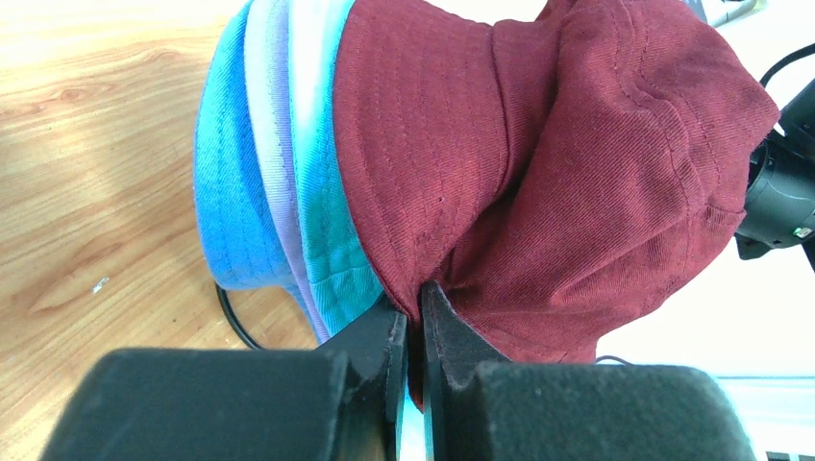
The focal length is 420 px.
Query: To nudge the blue hat at x=227, y=183 with the gripper, which way should the gripper head, left or right, from the camera's view?
Result: left
Query: Would the NumPy slice img[:, :img.shape[1] // 2] include the blue hat at x=227, y=183?
Result: yes
